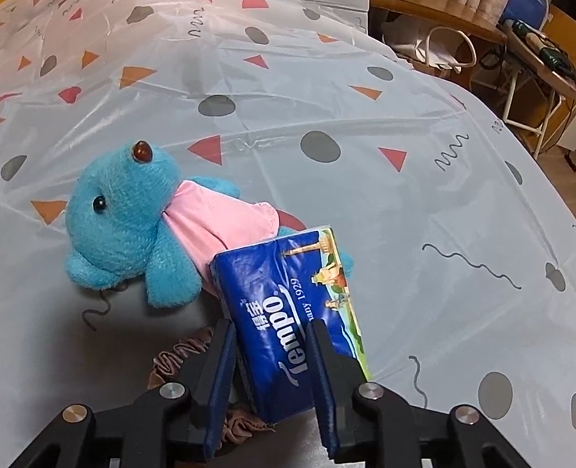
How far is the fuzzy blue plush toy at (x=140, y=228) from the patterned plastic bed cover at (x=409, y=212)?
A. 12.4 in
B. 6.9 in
B.
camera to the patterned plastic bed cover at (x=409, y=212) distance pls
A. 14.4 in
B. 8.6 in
B.
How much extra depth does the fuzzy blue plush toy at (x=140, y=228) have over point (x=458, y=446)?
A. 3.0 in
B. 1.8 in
A.
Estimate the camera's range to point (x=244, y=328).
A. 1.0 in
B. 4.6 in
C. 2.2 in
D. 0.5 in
B.
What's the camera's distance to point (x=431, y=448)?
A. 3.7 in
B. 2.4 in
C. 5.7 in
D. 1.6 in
B.
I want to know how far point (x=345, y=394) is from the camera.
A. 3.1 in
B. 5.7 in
A.
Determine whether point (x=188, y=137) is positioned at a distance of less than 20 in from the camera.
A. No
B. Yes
B.
